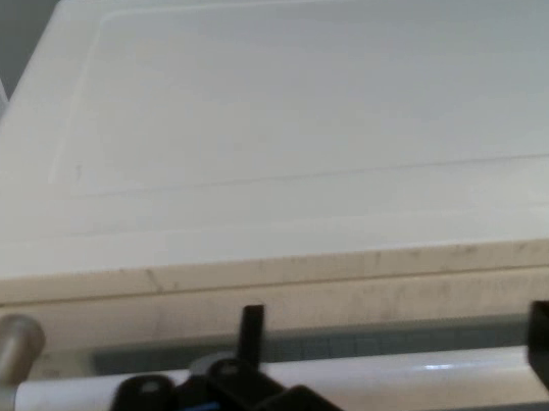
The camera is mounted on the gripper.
1. Seen from the camera, which is farther off, the spot at (67, 54) or the handle @ (427, 375)? Tell me briefly.
Probably the spot at (67, 54).
2. Tell me the distance from the viewpoint to the spot at (473, 236). In m, please. Tell me briefly.
About 0.277 m.
3. The handle @ (427, 375) and the spot at (91, 409): distance in m? Tell me briefly.
Best guess: 0.134 m.
4. Please tell me the depth of the spot at (414, 154) as seen from the camera. In m, please. Tell me briefly.
0.330 m.
5. how far away is the spot at (337, 376) from the camera in this shot
In m, please. Tell me briefly.
0.247 m or so.
6. distance camera the spot at (357, 251)
In m, please. Tell me briefly.
That's 0.273 m.
